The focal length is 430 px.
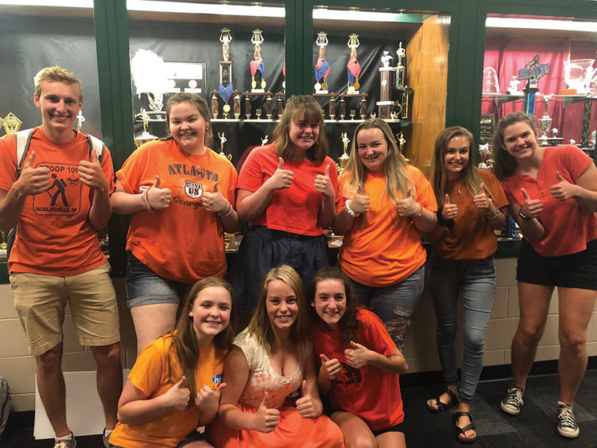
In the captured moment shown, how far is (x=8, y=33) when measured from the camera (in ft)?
8.99

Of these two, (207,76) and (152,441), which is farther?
(207,76)

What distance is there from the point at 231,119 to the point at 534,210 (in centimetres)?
186

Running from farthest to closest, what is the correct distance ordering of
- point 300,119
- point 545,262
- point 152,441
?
point 545,262, point 300,119, point 152,441

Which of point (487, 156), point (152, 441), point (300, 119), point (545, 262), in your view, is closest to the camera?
point (152, 441)

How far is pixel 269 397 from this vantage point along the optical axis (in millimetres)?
1714

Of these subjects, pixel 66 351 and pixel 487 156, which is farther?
pixel 487 156

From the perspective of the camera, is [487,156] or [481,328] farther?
[487,156]

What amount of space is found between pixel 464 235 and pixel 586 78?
5.73 feet

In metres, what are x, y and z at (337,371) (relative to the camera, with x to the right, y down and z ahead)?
(0.15, 0.55, 1.62)

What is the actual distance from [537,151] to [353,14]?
1.30 metres

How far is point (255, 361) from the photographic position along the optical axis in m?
1.70

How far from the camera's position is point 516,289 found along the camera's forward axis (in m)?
2.71

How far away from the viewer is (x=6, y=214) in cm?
169

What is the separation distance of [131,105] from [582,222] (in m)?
2.29

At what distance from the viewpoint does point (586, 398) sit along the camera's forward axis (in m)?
2.48

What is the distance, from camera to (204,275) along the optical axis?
190 cm

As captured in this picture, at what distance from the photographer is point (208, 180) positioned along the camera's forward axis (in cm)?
190

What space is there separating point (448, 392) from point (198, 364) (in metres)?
1.51

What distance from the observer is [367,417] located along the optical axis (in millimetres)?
1788

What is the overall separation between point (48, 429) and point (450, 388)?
2.11 metres

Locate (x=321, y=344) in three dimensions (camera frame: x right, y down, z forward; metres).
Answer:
(0.10, 0.50, 1.80)

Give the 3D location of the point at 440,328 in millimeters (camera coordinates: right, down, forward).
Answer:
(775, 574, 2367)
